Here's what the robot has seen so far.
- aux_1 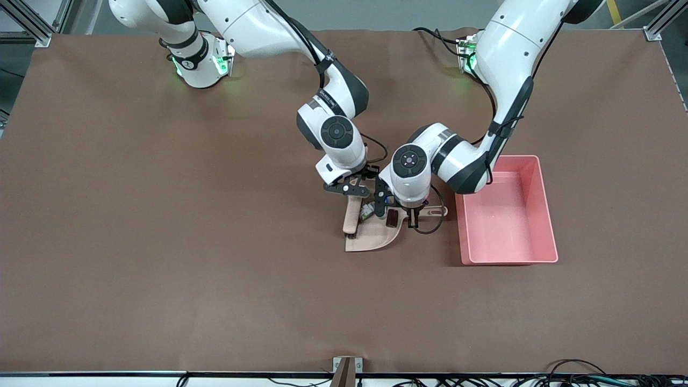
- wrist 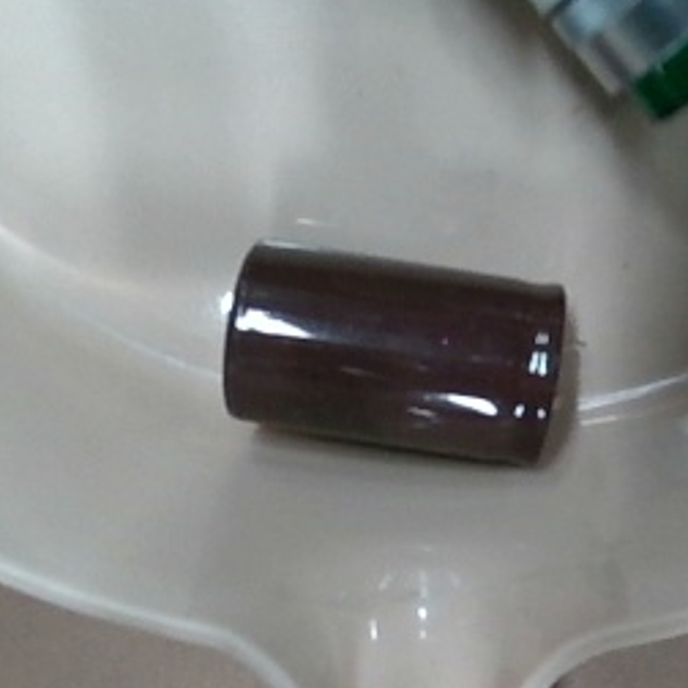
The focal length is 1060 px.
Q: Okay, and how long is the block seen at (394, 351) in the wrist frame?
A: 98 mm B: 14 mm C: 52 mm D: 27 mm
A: C
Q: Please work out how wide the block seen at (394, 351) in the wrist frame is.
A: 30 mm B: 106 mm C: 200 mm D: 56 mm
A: A
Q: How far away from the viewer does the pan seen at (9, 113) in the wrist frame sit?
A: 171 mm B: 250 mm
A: A
